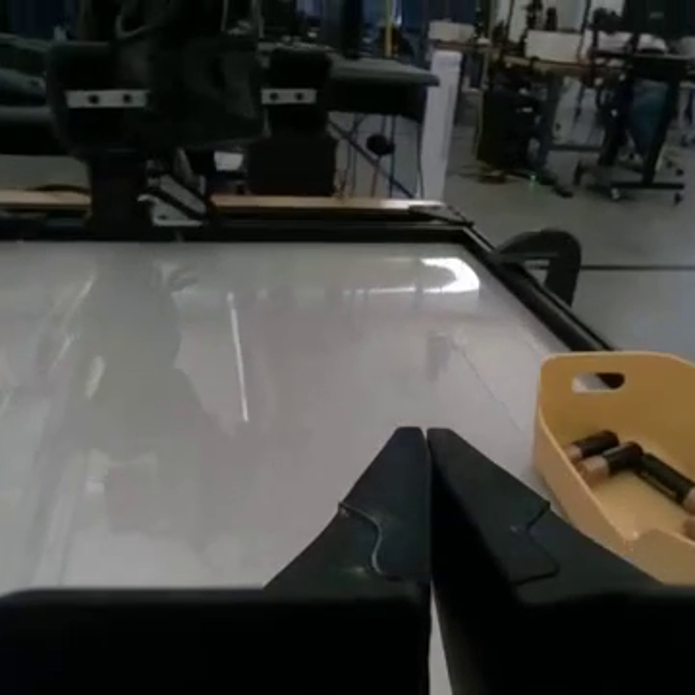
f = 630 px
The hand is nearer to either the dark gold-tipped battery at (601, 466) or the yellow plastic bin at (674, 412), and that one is the dark gold-tipped battery.
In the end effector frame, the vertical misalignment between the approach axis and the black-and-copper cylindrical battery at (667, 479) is 5.2 in down.
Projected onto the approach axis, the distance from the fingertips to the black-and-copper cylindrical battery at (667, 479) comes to 8.0 in.
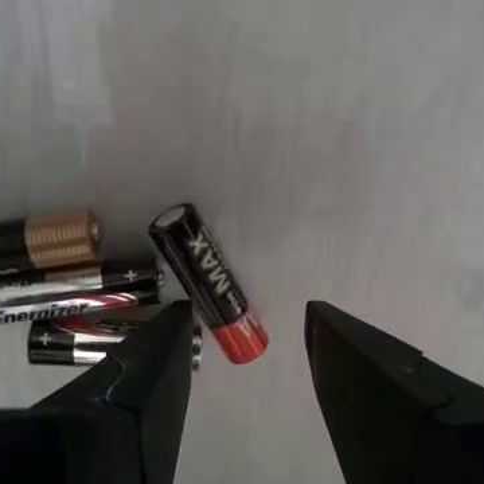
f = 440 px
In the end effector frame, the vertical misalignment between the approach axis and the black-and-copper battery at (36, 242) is 0.6 in up.
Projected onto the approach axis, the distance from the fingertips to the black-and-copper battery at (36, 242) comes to 0.4 in.
